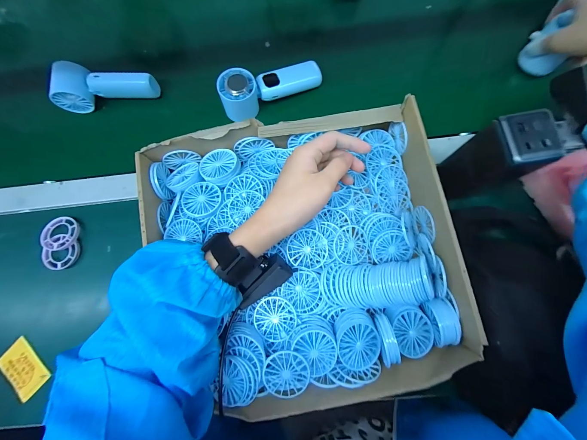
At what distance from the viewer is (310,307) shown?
301 millimetres

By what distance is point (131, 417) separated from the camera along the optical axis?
0.196 metres

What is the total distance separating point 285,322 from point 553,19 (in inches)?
20.87

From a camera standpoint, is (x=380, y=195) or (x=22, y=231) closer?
(x=380, y=195)

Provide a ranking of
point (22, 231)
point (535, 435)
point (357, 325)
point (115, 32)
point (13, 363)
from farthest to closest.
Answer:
point (115, 32) > point (22, 231) > point (13, 363) > point (357, 325) > point (535, 435)

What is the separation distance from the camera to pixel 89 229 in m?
0.381

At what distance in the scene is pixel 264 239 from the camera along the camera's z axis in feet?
0.790

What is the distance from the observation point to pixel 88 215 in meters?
0.380

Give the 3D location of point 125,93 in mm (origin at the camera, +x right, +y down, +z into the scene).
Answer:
(-269, -203, 407)

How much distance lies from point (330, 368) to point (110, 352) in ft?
0.699

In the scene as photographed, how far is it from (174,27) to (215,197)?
3.176 ft

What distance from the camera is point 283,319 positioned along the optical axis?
11.71 inches

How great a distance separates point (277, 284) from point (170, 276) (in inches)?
4.40

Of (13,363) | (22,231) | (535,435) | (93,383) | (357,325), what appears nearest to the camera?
(535,435)

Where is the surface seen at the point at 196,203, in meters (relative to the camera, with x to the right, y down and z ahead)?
(-0.127, -0.022, 0.331)

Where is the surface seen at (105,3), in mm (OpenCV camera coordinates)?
(-539, -621, 727)

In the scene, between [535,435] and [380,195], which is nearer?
[535,435]

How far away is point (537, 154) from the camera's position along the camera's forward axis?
0.233 meters

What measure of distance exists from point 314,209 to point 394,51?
2.494ft

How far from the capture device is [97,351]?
0.700 ft

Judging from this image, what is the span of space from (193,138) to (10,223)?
303mm

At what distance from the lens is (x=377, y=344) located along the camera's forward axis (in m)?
0.292

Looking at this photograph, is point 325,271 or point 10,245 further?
point 10,245
